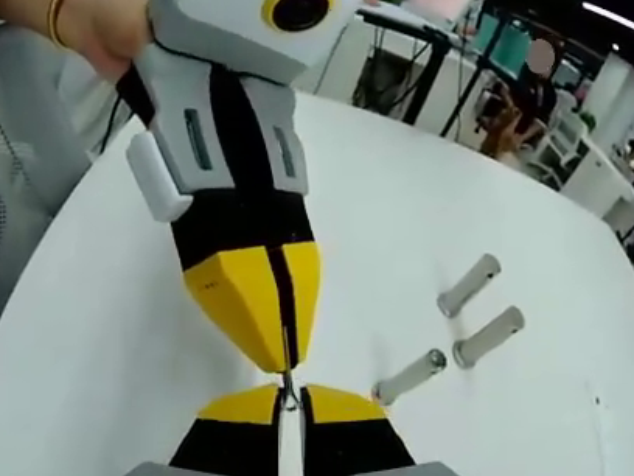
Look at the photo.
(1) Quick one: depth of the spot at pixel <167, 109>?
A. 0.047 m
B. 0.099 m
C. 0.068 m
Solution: B
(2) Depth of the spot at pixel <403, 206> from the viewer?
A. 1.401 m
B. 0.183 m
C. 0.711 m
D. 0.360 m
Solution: D
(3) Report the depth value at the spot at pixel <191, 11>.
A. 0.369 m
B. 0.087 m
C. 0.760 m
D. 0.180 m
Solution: B
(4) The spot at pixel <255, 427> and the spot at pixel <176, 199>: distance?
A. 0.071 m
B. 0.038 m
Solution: A
